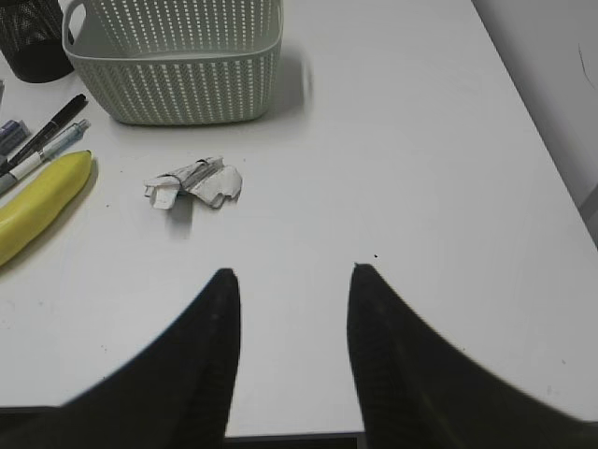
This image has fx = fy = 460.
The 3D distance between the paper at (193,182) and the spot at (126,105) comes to 116 millimetres.
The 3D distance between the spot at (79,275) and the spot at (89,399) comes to 353 millimetres.
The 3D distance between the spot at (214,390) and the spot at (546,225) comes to 400 millimetres.
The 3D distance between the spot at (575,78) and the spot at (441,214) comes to 213 millimetres.
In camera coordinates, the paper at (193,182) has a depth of 420 millimetres.
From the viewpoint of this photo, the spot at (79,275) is 383 millimetres away.
